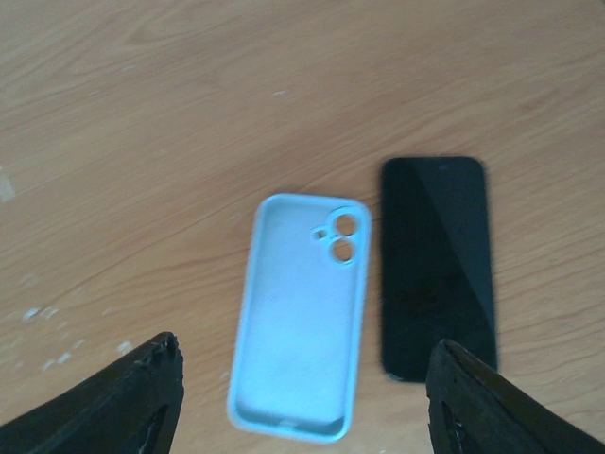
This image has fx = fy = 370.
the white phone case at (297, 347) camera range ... 9.5 in
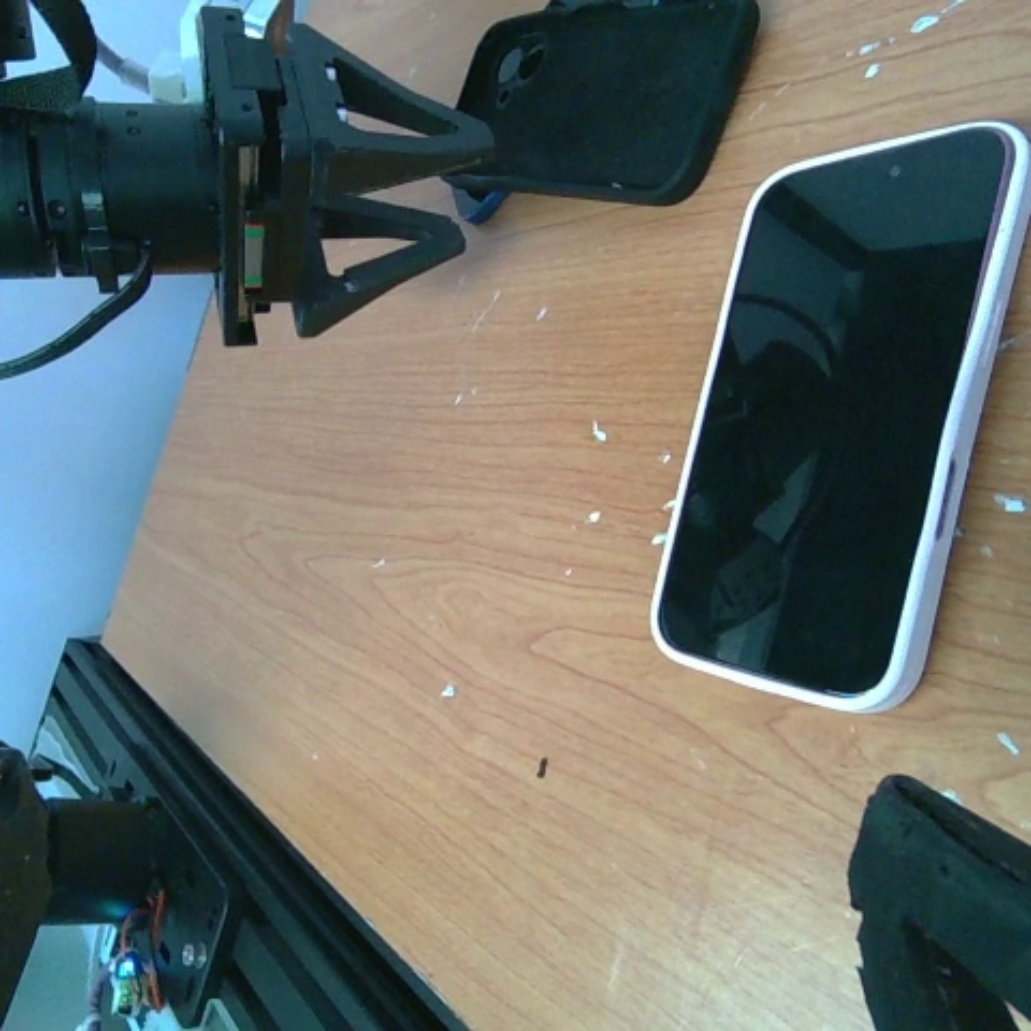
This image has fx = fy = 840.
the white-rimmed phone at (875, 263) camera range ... 8.6 in
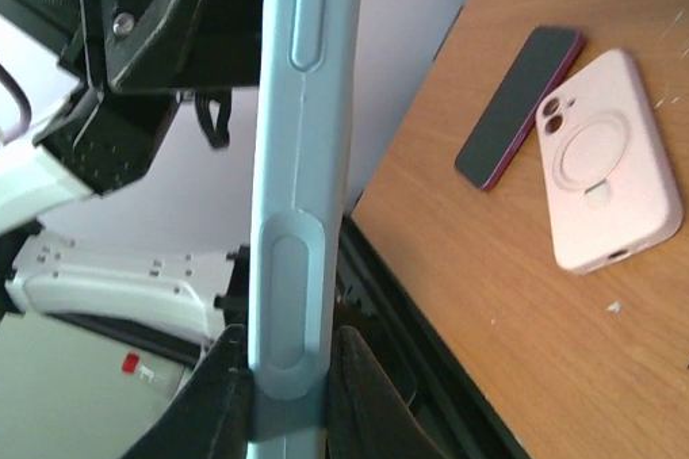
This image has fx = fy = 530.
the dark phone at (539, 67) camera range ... 17.0 in
